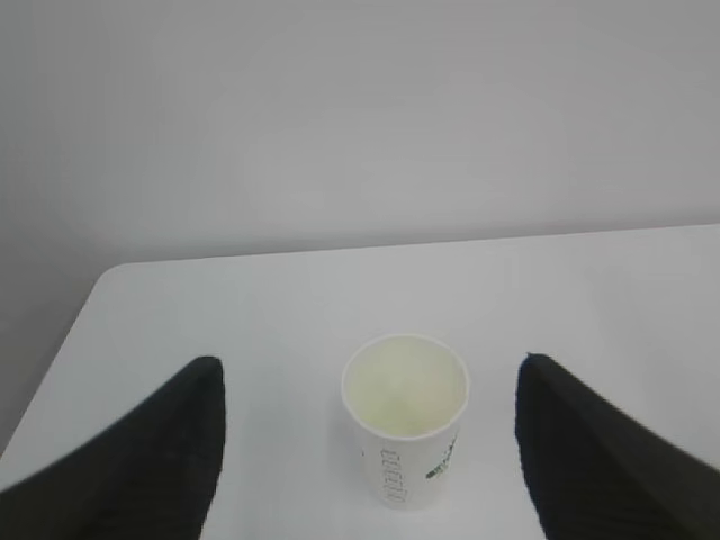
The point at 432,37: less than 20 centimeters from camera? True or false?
False.
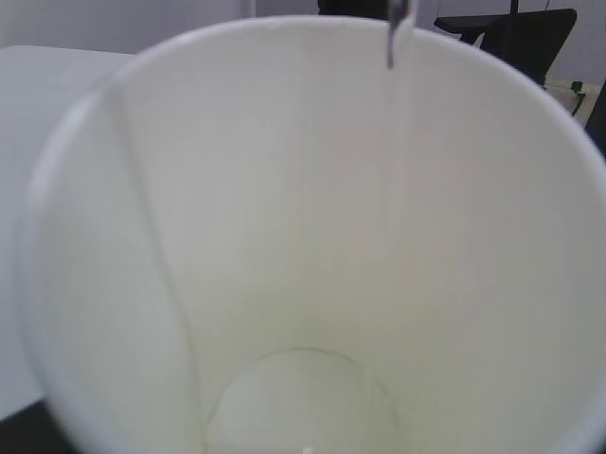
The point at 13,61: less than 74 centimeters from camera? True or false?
True.
